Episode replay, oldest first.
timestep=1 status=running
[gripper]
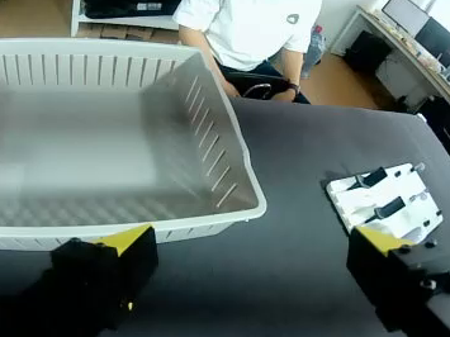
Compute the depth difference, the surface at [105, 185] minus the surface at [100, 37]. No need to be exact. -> About -1.27 meters
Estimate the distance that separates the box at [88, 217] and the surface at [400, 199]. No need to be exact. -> About 0.42 meters
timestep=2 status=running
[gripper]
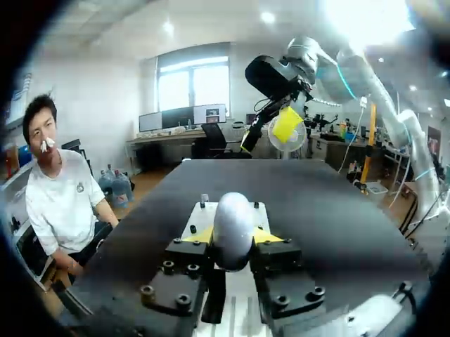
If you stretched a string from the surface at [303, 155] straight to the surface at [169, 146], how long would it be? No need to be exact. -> About 2.54 meters
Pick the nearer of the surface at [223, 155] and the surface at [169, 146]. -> The surface at [223, 155]
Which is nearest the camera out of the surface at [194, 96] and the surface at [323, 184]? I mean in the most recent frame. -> The surface at [323, 184]
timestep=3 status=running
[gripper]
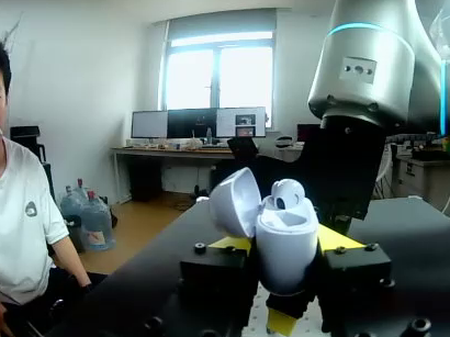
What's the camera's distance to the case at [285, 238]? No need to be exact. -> About 0.09 meters
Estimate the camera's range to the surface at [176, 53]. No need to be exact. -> About 3.09 meters
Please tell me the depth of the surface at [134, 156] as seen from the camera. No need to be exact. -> About 3.02 meters
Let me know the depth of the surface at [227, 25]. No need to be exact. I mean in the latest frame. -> About 2.72 meters
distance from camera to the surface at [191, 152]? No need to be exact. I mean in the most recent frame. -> About 2.25 meters
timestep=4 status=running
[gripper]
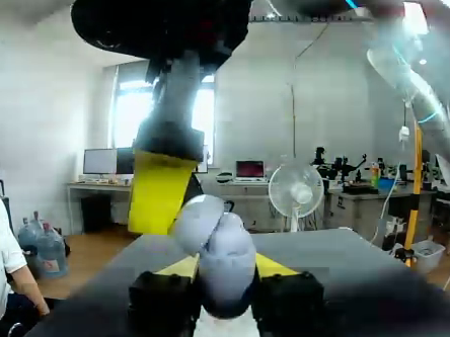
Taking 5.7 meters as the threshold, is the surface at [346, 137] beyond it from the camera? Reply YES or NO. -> NO
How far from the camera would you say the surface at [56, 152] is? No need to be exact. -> About 2.06 meters
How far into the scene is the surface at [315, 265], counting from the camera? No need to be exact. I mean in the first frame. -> About 0.29 meters
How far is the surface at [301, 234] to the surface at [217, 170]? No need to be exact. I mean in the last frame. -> About 1.99 meters
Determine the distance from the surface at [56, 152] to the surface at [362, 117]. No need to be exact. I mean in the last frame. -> About 4.23 meters
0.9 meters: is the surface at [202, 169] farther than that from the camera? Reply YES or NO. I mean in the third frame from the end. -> NO
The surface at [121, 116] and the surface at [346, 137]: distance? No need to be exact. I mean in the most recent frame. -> About 3.40 meters
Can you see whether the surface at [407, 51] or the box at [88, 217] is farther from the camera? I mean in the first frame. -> The surface at [407, 51]
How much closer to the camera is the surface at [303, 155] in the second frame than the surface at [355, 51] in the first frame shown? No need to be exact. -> 0.87 meters
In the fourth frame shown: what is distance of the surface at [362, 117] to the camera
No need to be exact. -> About 2.62 meters
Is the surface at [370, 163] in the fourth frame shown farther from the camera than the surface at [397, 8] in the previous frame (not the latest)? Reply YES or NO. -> YES
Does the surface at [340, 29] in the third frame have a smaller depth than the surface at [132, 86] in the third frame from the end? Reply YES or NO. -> YES
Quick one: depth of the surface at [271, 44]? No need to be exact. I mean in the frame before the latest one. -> About 2.66 meters
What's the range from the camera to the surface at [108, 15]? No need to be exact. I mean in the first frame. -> About 1.50 meters
